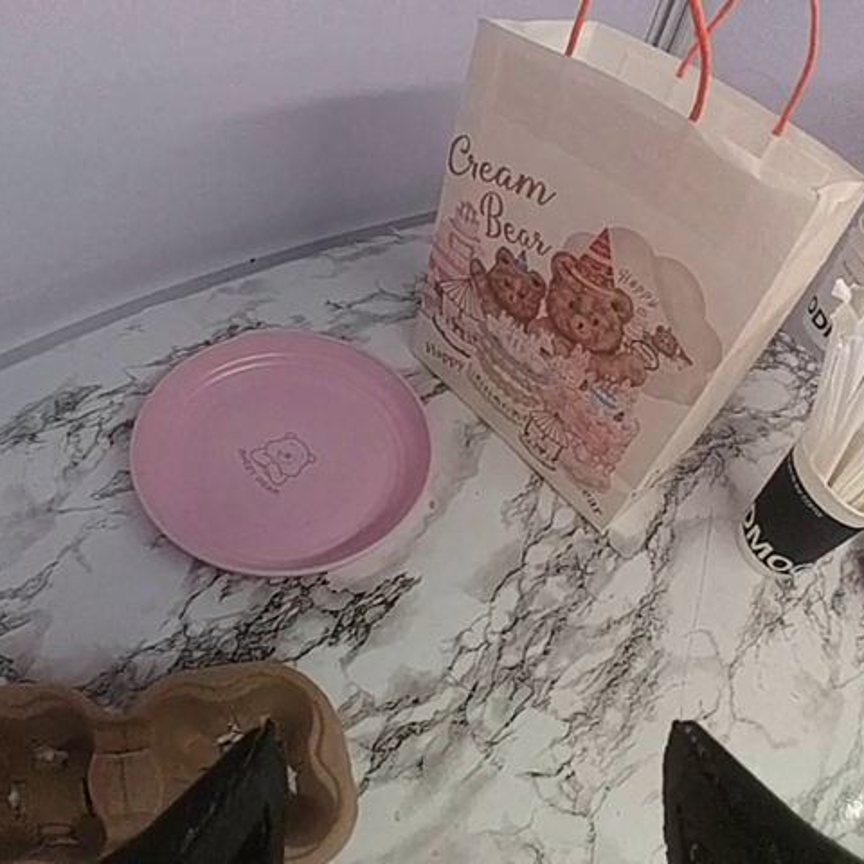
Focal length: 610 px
The arm's lateral step to align the jaws with the pink plate near (279, 454) is 0.128 metres left.
The fingertips would come level with the paper bag near (627, 243) after a forward move of 0.244 metres.
The off-center distance of the paper bag near (627, 243) from the gripper centerline is 0.079 metres right.
Moving straight along its axis, the tool tip reaches the level of the pink plate near (279, 454) after 0.292 metres.
The TCP, moving up or down in the tool frame to center on the paper bag near (627, 243), needs to go 0.059 metres up.
